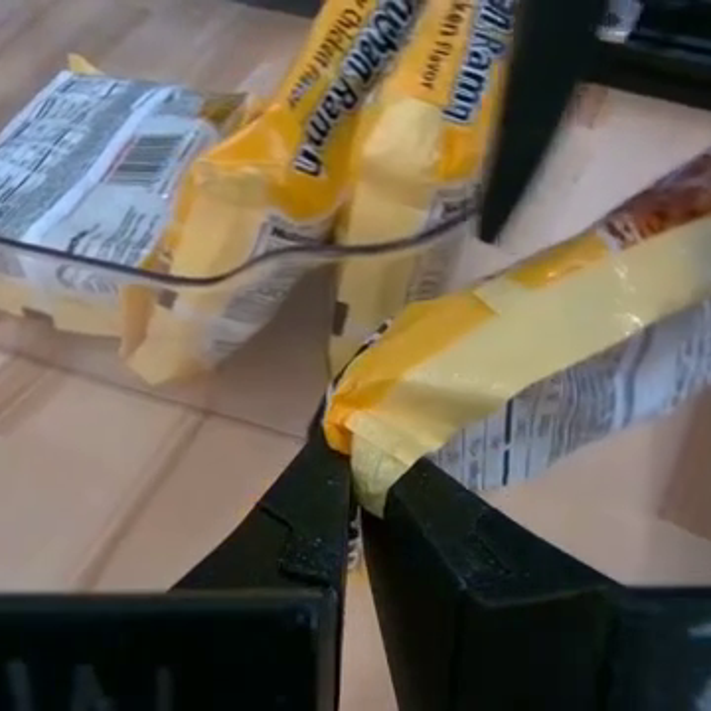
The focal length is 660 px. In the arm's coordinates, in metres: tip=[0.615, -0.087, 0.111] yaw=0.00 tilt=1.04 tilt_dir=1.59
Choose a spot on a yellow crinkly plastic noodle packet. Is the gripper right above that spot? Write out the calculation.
Yellow crinkly plastic noodle packet: pixel (684, 253)
Spot straight below the gripper: (364, 463)
Offset right in the image ≈ 0.047 m
Offset up in the image ≈ 0.017 m
Image right, in the arm's axes = (cos(yaw), sin(yaw)) = (cos(0.00), sin(0.00)) = (1.000, 0.000)
Image up, in the arm's axes = (-sin(yaw), cos(yaw)) = (0.000, 1.000)
Move = offset right · image right + offset up · image up = 0.047 · (1.000, 0.000) + 0.017 · (0.000, 1.000) = (0.047, 0.017) m
Goal = tip + move = (0.615, -0.087) + (0.047, 0.017) = (0.662, -0.070) m
Distance to move = √(0.047² + 0.017²) = 0.050 m
Lined up (within 0.02 m)? 0.050 ≥ 0.02, so no
